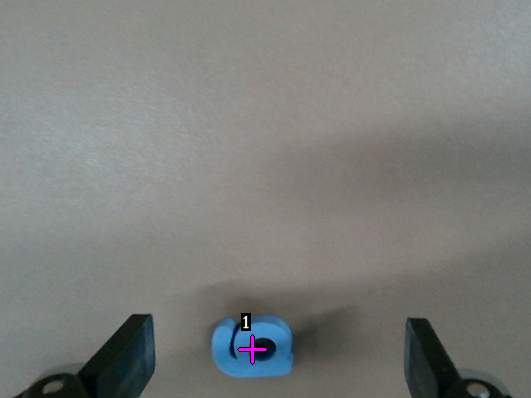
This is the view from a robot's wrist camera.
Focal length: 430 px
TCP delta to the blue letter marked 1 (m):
left: 0.013, then down: 0.012, then forward: 0.015
